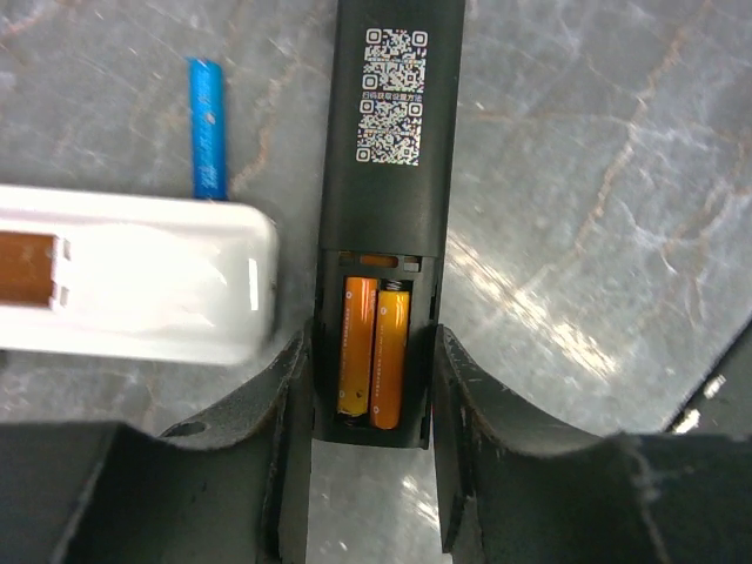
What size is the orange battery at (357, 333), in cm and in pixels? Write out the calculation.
Physical span ~ 4.1 cm
Endpoints: (351, 415), (362, 278)
Span in the image = sqrt((362 - 351)**2 + (415 - 278)**2) = 137 px
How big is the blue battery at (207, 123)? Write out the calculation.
Physical span ~ 4.4 cm
Endpoints: (205, 58), (211, 199)
Span in the image = sqrt((211 - 205)**2 + (199 - 58)**2) = 141 px
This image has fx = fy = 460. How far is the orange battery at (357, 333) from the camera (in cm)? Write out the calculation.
Distance = focal length * physical span / span in the image = 460 * 4.1 / 137 = 13.8 cm
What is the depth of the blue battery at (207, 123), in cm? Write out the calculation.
Distance = focal length * physical span / span in the image = 460 * 4.4 / 141 = 14.4 cm
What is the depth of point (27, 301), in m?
0.130
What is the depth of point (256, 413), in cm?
8.3
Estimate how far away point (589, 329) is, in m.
0.156
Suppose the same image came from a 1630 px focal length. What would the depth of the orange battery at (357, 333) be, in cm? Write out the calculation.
Distance = focal length * physical span / span in the image = 1630 * 4.1 / 137 = 48.8 cm
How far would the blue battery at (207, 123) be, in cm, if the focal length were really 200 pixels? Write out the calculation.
Distance = focal length * physical span / span in the image = 200 * 4.4 / 141 = 6.2 cm
